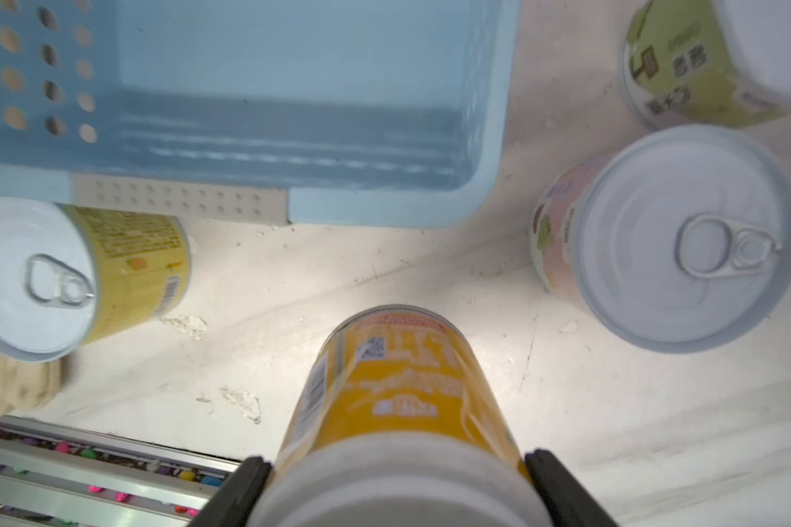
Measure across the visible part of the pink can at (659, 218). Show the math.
True size ≈ 7.6 cm
Edge pixels: (629, 145), (712, 348)
Apparent size = √((712 - 629)² + (348 - 145)²) = 219 px
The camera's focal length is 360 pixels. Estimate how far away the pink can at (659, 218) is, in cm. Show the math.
Depth = focal length · true size / apparent size = 360 · 7.6 / 219 = 12.5 cm
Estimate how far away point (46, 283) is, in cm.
16.0
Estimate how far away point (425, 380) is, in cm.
8.1
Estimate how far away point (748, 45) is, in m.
0.118
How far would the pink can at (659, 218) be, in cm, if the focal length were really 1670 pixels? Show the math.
Depth = focal length · true size / apparent size = 1670 · 7.6 / 219 = 58.0 cm
